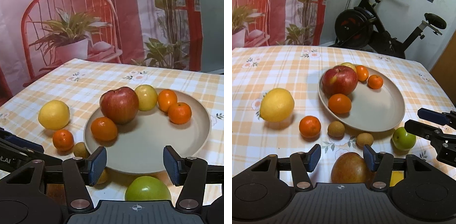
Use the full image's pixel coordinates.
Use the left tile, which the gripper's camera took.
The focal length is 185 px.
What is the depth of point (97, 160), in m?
0.111
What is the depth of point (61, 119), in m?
0.312
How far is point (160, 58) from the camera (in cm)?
92.9
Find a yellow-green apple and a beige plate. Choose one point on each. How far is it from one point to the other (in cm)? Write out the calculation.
Yellow-green apple: at (146, 97), depth ≈ 32.0 cm
Beige plate: at (143, 151), depth ≈ 26.1 cm
Gap in the image plane ≈ 8.1 cm
Depth gap = 32.0 − 26.1 = 5.9 cm
Straight-line distance = √(gap in the image plane² + depth gap²) = √(8.1² + 5.9²) = 10.0 cm
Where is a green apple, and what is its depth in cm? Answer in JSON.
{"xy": [147, 188], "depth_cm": 16.9}
